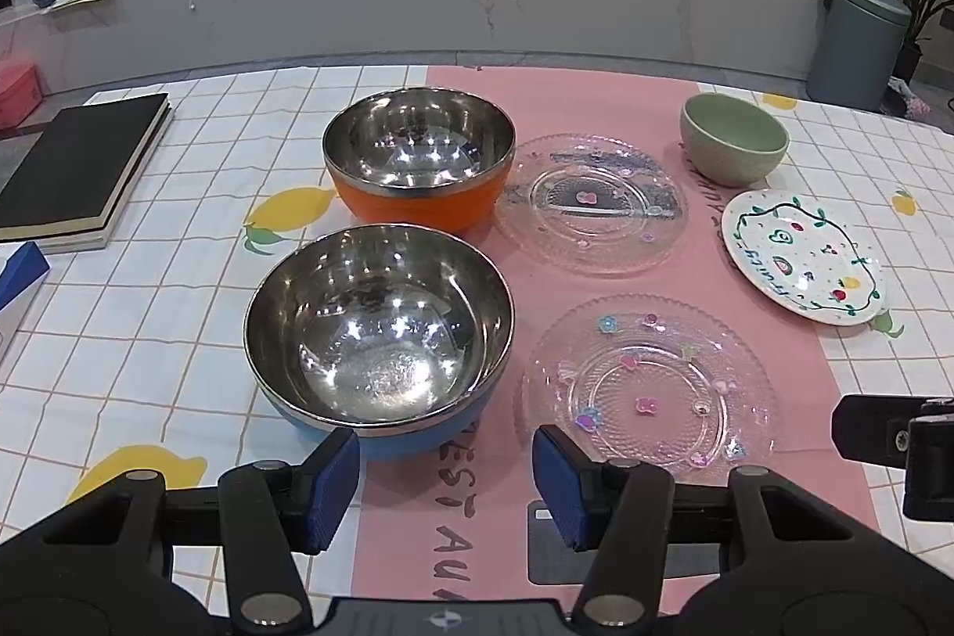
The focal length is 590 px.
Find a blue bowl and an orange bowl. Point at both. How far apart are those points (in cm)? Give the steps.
Blue bowl: at (379, 328), depth: about 31.6 cm
Orange bowl: at (418, 158), depth: about 40.9 cm
Gap in the image plane: about 11.8 cm
Depth gap = 40.9 - 31.6 = 9.3 cm
Total distance = sqrt(gap in the image plane^2 + depth gap^2) = sqrt(11.8^2 + 9.3^2) = 15.0 cm
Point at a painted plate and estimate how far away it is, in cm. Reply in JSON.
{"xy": [804, 258], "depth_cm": 39.0}
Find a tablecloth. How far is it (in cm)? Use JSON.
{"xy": [145, 319], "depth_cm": 36.4}
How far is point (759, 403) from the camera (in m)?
0.314
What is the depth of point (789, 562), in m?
0.062
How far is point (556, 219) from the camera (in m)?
0.424
